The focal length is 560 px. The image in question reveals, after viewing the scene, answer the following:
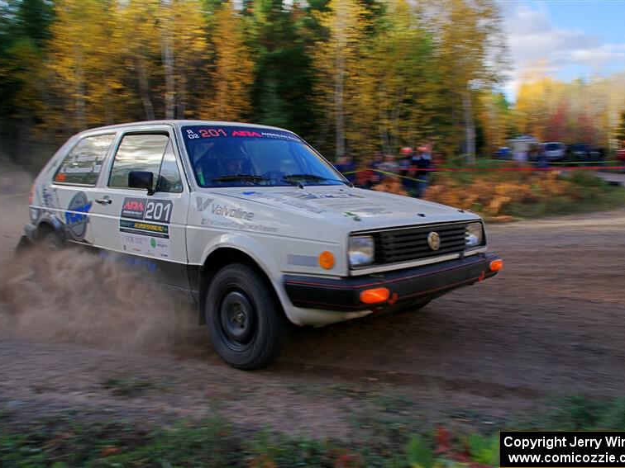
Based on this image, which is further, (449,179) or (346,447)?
(449,179)

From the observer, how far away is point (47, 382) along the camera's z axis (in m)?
3.83

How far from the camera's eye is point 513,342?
4.69 metres

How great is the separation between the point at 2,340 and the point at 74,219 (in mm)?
1342

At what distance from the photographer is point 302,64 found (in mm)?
22231

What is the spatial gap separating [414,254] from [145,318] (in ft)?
8.21

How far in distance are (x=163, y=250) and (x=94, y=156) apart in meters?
1.67

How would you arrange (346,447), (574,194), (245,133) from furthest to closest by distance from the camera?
(574,194)
(245,133)
(346,447)

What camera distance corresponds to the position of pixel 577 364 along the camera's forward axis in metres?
4.21

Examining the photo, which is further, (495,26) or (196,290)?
(495,26)

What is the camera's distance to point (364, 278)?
366 cm

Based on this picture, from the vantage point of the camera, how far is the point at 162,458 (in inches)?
106

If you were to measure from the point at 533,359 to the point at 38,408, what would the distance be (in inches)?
137

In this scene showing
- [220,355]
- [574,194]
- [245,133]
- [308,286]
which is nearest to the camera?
[308,286]

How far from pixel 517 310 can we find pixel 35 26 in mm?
21778

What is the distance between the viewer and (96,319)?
5267 millimetres

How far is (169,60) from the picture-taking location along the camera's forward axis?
57.4 feet

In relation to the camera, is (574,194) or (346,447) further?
(574,194)

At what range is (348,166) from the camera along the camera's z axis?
46.5 ft

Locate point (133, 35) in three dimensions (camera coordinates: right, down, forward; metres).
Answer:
(-5.50, -6.12, 17.08)

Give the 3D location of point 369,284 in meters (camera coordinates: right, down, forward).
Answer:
(0.36, 0.32, 3.57)

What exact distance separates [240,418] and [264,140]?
2.71 m

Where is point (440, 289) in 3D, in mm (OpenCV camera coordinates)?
(912, 396, 4018)
